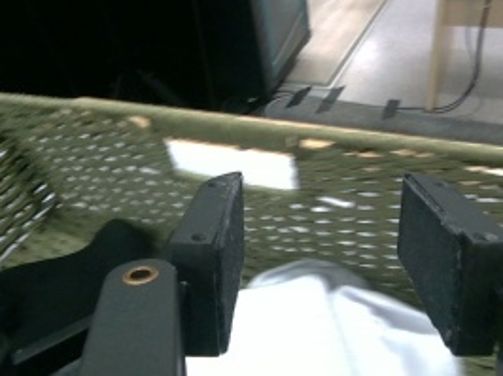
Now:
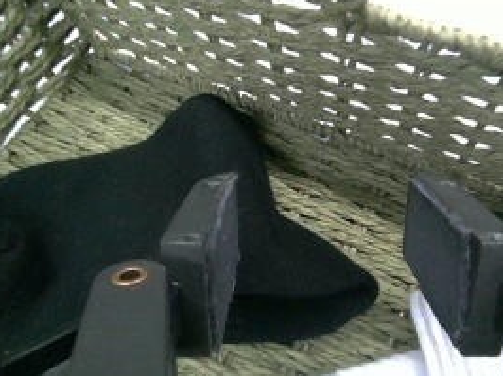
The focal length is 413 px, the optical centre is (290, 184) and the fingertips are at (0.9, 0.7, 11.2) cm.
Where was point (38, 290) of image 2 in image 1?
[11, 333]
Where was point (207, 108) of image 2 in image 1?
[117, 225]
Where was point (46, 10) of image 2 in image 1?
[35, 184]
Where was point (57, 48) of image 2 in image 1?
[38, 204]
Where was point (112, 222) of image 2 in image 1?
[64, 293]
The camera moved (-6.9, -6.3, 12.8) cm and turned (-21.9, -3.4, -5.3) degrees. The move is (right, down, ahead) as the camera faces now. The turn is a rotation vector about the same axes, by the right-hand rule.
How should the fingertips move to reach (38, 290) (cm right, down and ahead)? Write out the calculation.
Same point in image 1: (11, 333)
Lens distortion: small
Without the rotation = (11, 333) rotated by (21.9, 3.4, 5.3) degrees = (53, 144)
Shift in y = 144 - 290 = -146 px
Pixels from centre = 144 - 184 = -40 px
Depth = (focal length * move down - pixels from centre * move ahead) / shift = (413 * (-6.3) - (-40) * 12.8) / (-146) = (-2601.9 - (-512)) / (-146) = -2089.9 / (-146) = 14.3 cm
Right of the camera = (x - centre x) * depth / focal length = (38 - 290) * 14.3 / 413 = -8.7 cm
Down from the camera = (y - centre y) * depth / focal length = (290 - 184) * 14.3 / 413 = 3.7 cm
Offset = (right, down, depth) - fingertips = (-8.7, 3.7, 14.3) - (0.9, 0.7, 11.2) = (-9.6, 3.0, 3.1) cm
Between the fingers? no
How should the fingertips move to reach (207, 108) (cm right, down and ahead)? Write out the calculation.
Same point in image 1: (117, 225)
Lens distortion: small
Without the rotation = (117, 225) rotated by (21.9, 3.4, 5.3) degrees = (143, 49)
Shift in x = 143 - 207 = -64 px
Pixels from centre = 143 - 290 = -147 px
Depth = (focal length * move right - pixels from centre * move ahead) / shift = (413 * (-6.9) - (-147) * 12.8) / (-64) = (-2849.7 - (-1881.6)) / (-64) = -968.1 / (-64) = 15.1 cm
Right of the camera = (x - centre x) * depth / focal length = (207 - 290) * 15.1 / 413 = -3.0 cm
Down from the camera = (y - centre y) * depth / focal length = (108 - 184) * 15.1 / 413 = -2.8 cm
Offset = (right, down, depth) - fingertips = (-3.0, -2.8, 15.1) - (0.9, 0.7, 11.2) = (-3.9, -3.5, 3.9) cm
Between the fingers? no
